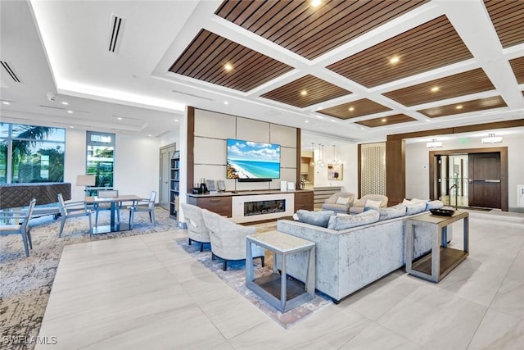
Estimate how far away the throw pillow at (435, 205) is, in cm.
433.0
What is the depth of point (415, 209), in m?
3.88
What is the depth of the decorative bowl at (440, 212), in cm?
368.9
